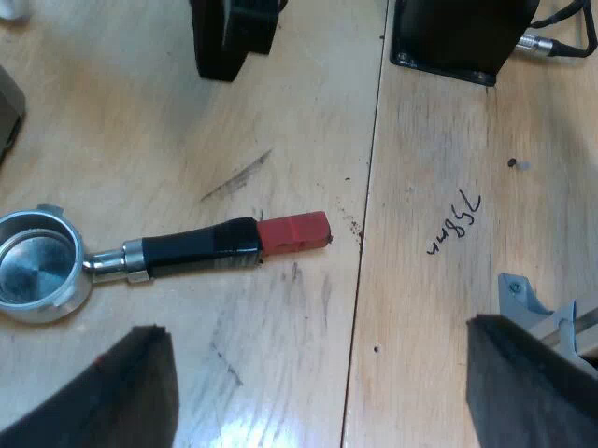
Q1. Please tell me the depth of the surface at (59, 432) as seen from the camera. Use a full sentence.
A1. The depth of the surface at (59, 432) is 7.8 centimeters.

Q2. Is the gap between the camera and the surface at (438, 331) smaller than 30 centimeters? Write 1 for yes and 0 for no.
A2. 0

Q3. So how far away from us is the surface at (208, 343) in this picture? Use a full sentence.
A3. The surface at (208, 343) appears at a camera distance of 34.7 centimeters.

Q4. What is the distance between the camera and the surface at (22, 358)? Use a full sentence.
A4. Measured from the camera, the surface at (22, 358) is 32.4 centimeters away.

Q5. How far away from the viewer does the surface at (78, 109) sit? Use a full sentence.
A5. The surface at (78, 109) has a depth from the camera of 40.8 centimeters.

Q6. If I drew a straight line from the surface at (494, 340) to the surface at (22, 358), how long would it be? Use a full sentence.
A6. Going straight from the surface at (494, 340) to the surface at (22, 358) covers 29.9 centimeters.

